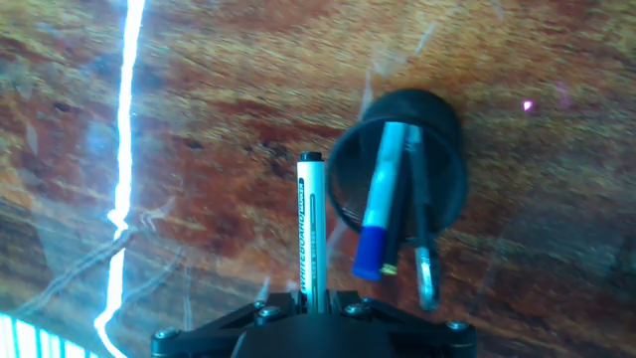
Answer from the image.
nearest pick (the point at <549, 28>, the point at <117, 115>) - The point at <549, 28>.
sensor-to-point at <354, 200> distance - 314 mm.
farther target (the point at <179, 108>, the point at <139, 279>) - The point at <139, 279>.
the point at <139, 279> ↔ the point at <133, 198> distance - 109 mm.
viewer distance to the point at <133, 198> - 481 mm.
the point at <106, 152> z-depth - 466 mm.
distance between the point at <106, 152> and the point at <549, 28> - 418 mm.
